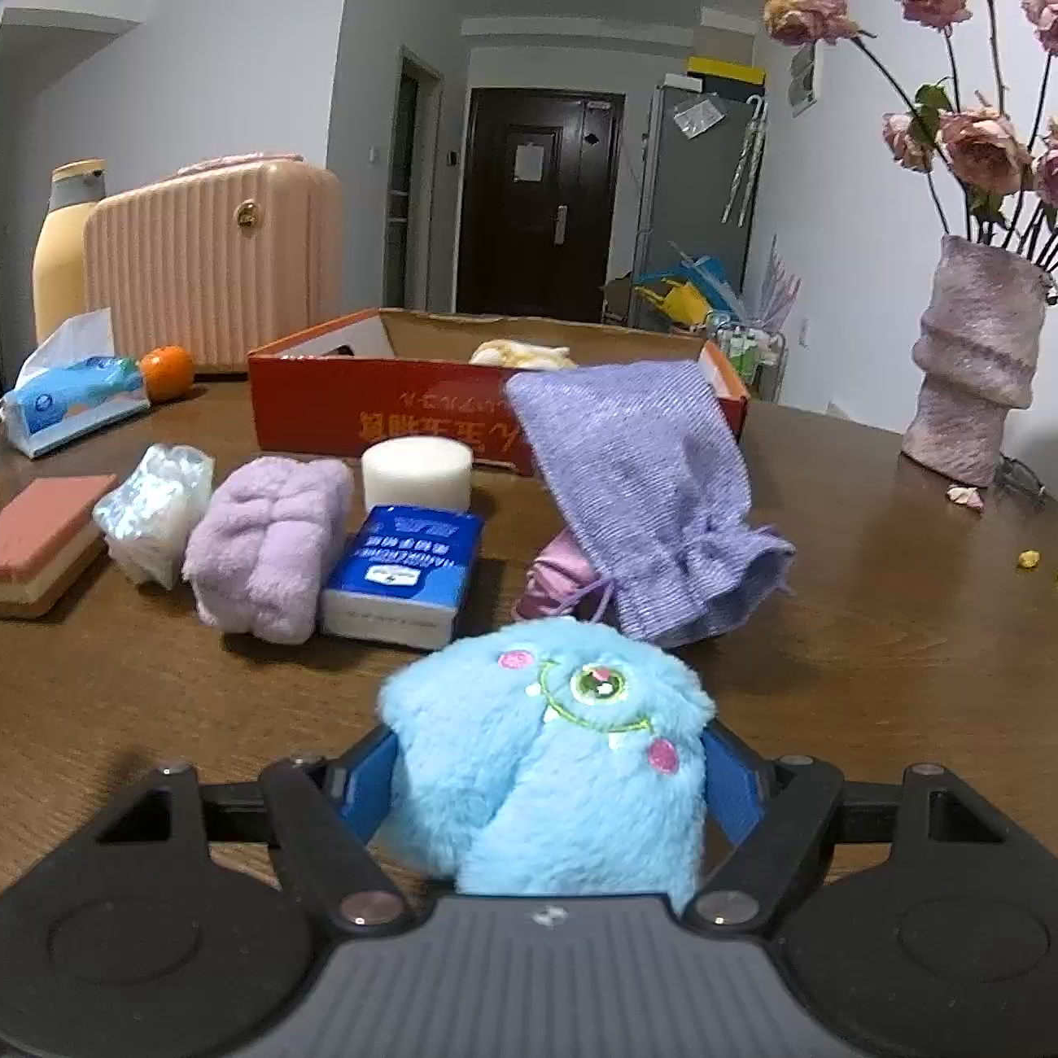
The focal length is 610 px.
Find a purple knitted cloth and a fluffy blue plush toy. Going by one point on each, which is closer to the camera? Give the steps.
Purple knitted cloth: at (642, 468), depth ≈ 22.0 cm
Fluffy blue plush toy: at (552, 754), depth ≈ 12.1 cm
Compare the depths: 12.1 < 22.0
Closer: fluffy blue plush toy
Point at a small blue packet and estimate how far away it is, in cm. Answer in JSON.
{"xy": [398, 585], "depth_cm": 22.2}
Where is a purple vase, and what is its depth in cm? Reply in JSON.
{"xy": [981, 325], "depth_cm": 41.9}
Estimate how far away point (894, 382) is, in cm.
107.3
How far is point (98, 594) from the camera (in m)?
0.238
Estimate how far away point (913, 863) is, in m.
0.057
